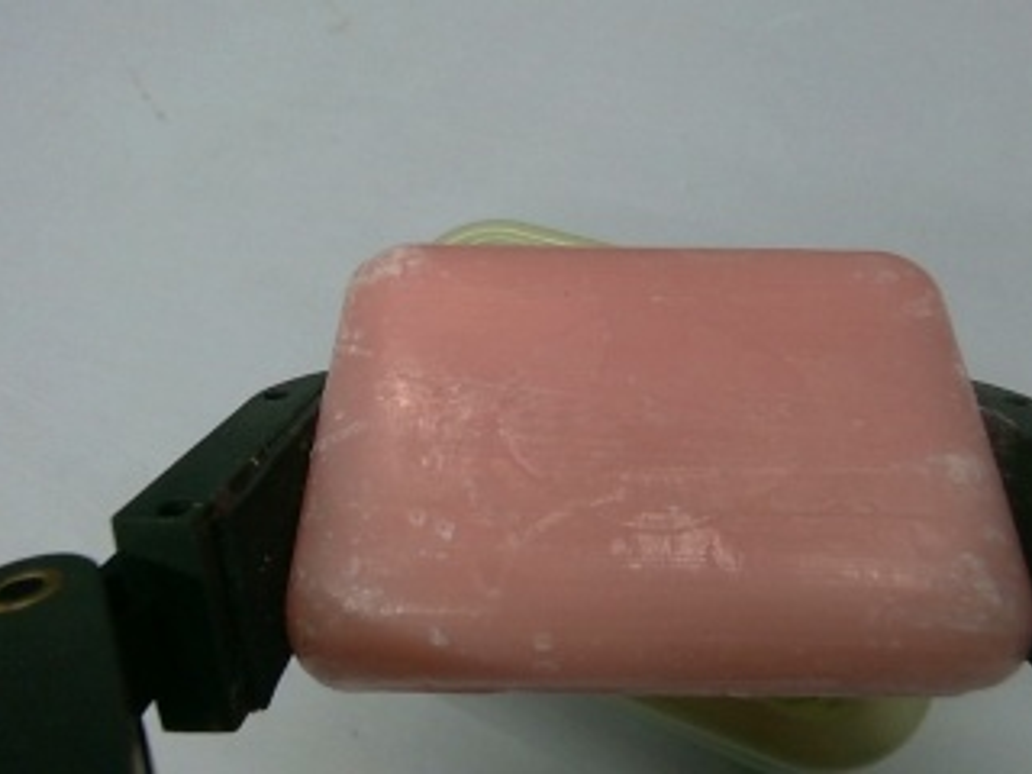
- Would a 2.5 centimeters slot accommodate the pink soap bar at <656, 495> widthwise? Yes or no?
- No
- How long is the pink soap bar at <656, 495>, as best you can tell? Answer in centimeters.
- About 7.2 centimeters
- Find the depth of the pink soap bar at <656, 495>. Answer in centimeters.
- About 7.1 centimeters
